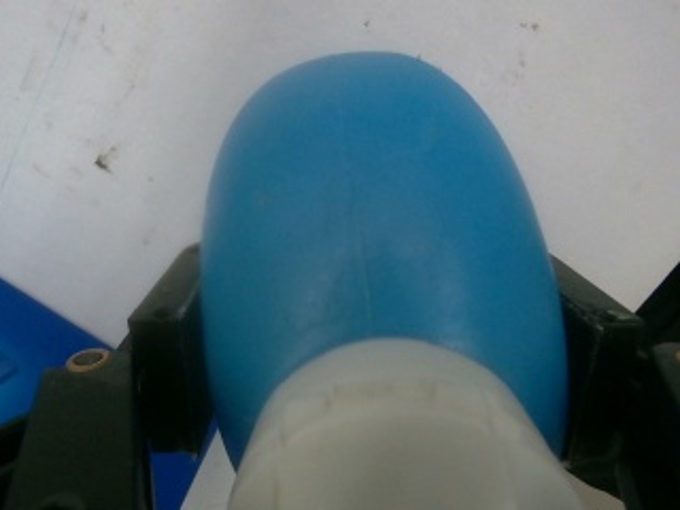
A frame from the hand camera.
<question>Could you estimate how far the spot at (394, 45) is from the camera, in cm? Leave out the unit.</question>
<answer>20.1</answer>
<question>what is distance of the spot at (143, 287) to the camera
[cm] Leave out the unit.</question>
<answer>23.2</answer>
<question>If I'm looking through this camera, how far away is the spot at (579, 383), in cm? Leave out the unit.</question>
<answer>7.6</answer>
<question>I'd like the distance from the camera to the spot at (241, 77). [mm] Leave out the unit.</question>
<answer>206</answer>
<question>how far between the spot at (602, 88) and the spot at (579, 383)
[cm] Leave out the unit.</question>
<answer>17.5</answer>
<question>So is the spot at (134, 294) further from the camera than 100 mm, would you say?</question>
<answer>yes</answer>
